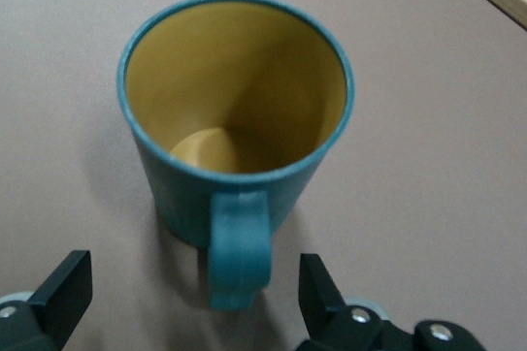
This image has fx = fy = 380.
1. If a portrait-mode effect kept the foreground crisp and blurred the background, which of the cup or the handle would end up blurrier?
The cup.
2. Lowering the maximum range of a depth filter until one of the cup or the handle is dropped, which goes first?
The cup.
